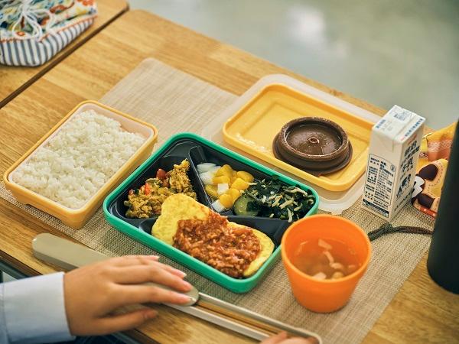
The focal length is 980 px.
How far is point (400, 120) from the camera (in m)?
0.994
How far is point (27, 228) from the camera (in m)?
1.060
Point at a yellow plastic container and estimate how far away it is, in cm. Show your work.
Location: (105, 189)
Opposite edges: (21, 202), (147, 123)
Size in the image = √((147 − 21)² + (202 − 123)²) = 149 px
Actual size ≈ 16.3 cm
Depth = focal length × actual size / size in the image = 980 × 16.3 / 149 = 107.2 cm
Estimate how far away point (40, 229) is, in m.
1.059
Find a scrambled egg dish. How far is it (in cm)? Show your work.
Location: (159, 191)
Opposite edges: (126, 212), (189, 168)
Size in the image = √((189 − 126)² + (212 − 168)²) = 77 px
Actual size ≈ 8.4 cm
Depth = focal length × actual size / size in the image = 980 × 8.4 / 77 = 106.9 cm
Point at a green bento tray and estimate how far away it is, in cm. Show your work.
Location: (173, 251)
Opposite edges: (121, 184), (278, 245)
Size in the image = √((278 − 121)² + (245 − 184)²) = 168 px
Actual size ≈ 17.8 cm
Depth = focal length × actual size / size in the image = 980 × 17.8 / 168 = 103.8 cm
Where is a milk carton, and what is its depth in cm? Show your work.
Location: (392, 162)
Opposite edges: (381, 215), (404, 108)
Size in the image = √((404 − 381)² + (215 − 108)²) = 109 px
Actual size ≈ 11.3 cm
Depth = focal length × actual size / size in the image = 980 × 11.3 / 109 = 101.6 cm
